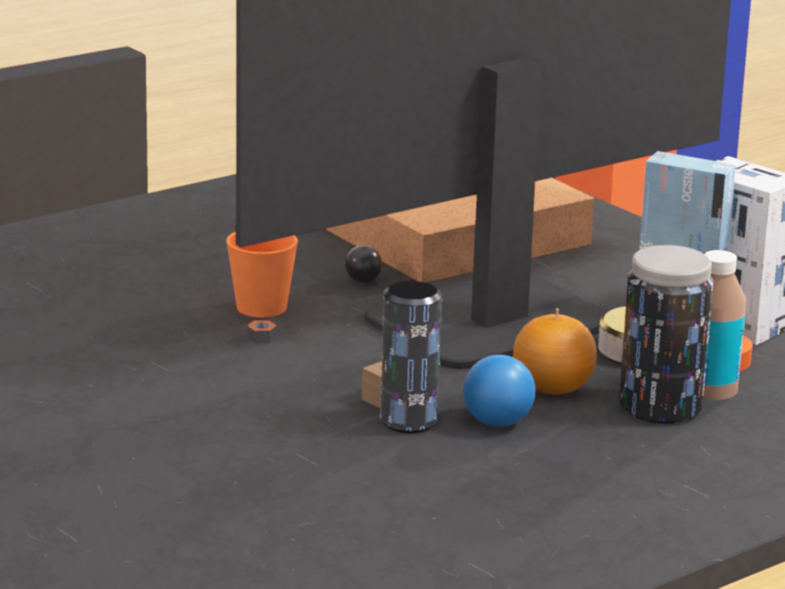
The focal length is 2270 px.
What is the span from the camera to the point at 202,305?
236.5 centimetres

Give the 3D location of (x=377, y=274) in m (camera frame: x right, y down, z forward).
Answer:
(-0.016, -0.021, 2.425)

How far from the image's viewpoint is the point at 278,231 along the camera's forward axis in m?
2.141

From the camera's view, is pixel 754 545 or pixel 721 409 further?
pixel 721 409

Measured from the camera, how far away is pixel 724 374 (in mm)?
2173

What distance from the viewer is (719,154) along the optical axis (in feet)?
13.890

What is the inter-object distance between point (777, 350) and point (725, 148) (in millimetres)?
1985

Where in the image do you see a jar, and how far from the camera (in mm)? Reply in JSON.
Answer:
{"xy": [666, 334], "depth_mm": 2088}

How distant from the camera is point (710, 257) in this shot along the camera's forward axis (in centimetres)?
215.2

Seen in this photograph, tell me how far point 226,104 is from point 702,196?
3.685m

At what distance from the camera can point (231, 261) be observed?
2.330m

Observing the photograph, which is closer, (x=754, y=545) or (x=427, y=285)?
(x=754, y=545)

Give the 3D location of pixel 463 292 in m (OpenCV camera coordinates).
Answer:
(0.075, -0.002, 2.391)

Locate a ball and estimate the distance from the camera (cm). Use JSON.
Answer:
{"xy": [363, 263], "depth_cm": 241.2}

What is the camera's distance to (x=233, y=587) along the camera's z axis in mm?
1825

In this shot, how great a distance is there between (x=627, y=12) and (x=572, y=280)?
311 millimetres

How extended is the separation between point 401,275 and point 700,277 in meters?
0.467

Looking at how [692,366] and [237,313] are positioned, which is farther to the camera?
[237,313]

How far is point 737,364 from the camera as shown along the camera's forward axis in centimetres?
218.0
